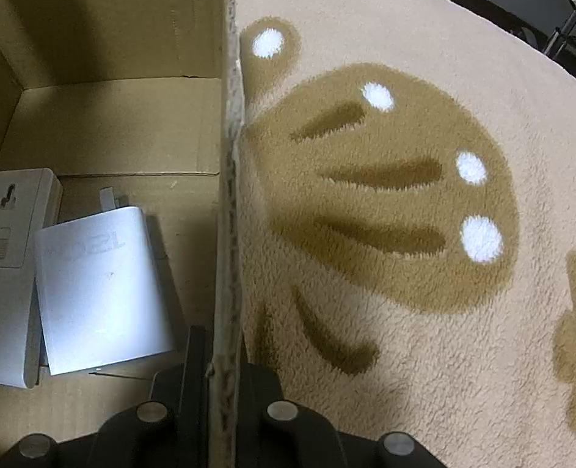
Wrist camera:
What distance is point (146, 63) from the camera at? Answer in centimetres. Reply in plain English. From the viewpoint of this photo, point (146, 63) is 19.1 centimetres away.
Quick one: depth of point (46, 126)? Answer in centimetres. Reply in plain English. In this image, the depth of point (46, 126) is roughly 18.1 centimetres.
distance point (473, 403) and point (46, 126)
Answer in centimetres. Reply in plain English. The vector from point (473, 403) to point (46, 126) has a length of 28.0 centimetres.
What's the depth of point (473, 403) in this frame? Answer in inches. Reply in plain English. The estimated depth of point (473, 403) from the camera is 6.4 inches.
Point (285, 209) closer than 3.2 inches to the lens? nope
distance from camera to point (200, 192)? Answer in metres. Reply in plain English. Measured from the camera, point (200, 192) is 0.181 metres away.
